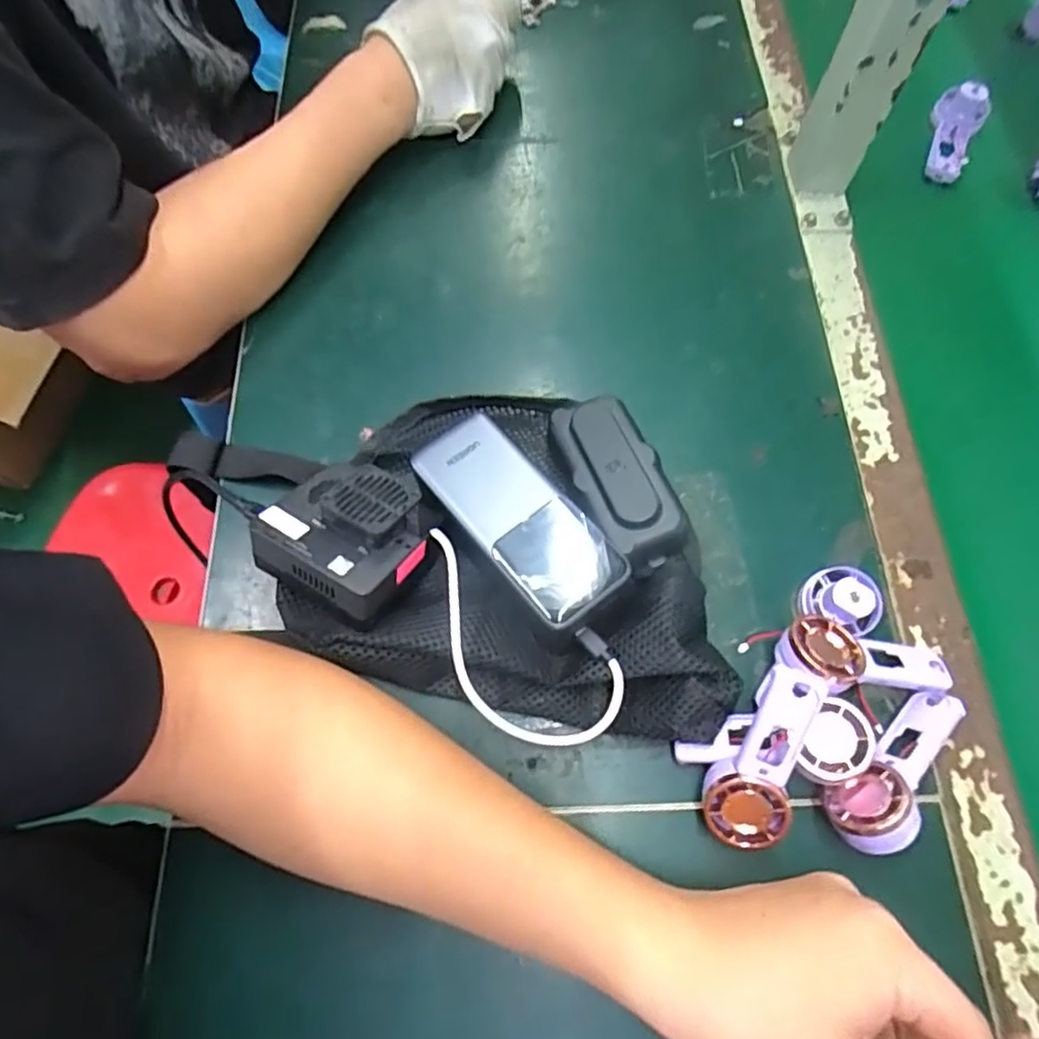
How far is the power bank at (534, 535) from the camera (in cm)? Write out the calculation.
Edge pixels: (446, 431), (597, 605)
Real size ≈ 12.1 cm
Size in pixels = √((597 - 446)² + (605 - 431)²) = 230 px
Focal length ≈ 650 px
Depth = focal length × real size / size in pixels = 650 × 12.1 / 230 = 34.2 cm
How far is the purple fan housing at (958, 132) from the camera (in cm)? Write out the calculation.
Edge pixels: (974, 80), (929, 181)
Real size ≈ 8.9 cm
Size in pixels = √((974 - 929)² + (181 - 80)²) = 111 px
Depth = focal length × real size / size in pixels = 650 × 8.9 / 111 = 52.1 cm
